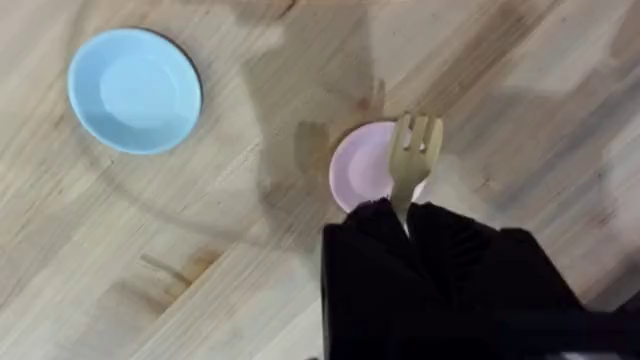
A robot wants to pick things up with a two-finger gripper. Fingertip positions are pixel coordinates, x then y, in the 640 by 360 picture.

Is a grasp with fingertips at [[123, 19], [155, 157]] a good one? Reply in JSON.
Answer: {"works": true}

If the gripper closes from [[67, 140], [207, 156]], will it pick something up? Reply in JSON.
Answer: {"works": false, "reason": "slips"}

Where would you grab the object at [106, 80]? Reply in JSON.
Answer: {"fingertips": [[106, 22], [171, 154]]}

